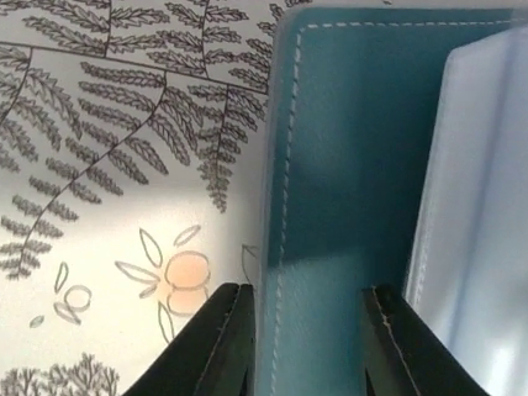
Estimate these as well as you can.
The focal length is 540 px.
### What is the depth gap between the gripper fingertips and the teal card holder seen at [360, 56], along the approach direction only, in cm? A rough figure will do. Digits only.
3

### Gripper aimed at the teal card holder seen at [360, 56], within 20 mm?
No.

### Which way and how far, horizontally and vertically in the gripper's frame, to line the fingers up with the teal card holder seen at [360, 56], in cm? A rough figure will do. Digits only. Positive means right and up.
(1, 4)

